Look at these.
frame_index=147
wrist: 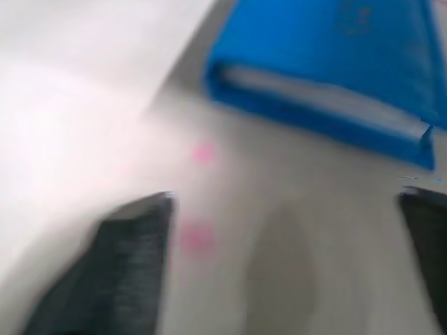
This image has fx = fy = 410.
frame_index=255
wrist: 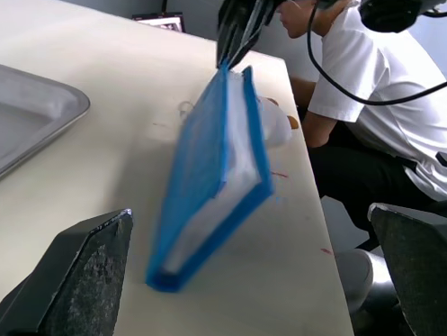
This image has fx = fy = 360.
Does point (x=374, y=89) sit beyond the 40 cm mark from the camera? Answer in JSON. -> {"value": true}
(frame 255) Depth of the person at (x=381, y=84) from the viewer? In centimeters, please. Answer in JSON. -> {"value_cm": 90.8}
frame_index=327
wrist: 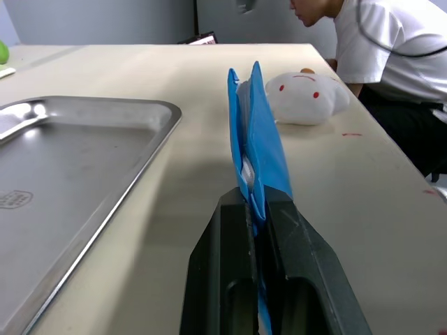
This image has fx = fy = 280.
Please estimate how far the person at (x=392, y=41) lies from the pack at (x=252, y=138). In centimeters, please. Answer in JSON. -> {"value_cm": 90.7}
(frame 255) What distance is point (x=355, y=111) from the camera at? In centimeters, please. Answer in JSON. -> {"value_cm": 91.0}
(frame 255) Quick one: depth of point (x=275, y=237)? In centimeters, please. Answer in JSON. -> {"value_cm": 24.7}
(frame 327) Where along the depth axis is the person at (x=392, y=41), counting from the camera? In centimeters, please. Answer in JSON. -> {"value_cm": 78.2}
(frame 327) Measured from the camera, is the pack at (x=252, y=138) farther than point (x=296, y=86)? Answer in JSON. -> {"value": false}
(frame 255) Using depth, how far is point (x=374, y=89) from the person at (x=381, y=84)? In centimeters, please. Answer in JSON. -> {"value_cm": 2.1}
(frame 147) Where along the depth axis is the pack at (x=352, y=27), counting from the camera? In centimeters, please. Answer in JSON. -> {"value_cm": 14.7}
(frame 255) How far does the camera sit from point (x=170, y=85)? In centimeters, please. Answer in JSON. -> {"value_cm": 45.1}
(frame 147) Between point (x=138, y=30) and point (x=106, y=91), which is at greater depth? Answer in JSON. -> {"value": "point (x=138, y=30)"}
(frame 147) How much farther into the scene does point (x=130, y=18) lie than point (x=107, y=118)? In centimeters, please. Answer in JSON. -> {"value_cm": 3.3}
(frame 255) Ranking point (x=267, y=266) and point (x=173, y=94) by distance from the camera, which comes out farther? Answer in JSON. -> {"value": "point (x=173, y=94)"}
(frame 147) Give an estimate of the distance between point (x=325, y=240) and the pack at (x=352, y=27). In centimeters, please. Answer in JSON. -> {"value_cm": 8.0}
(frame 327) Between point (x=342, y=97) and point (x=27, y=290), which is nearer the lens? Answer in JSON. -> {"value": "point (x=27, y=290)"}
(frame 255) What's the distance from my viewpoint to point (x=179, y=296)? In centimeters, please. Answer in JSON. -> {"value_cm": 18.6}
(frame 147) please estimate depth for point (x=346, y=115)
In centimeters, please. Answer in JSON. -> {"value_cm": 13.8}
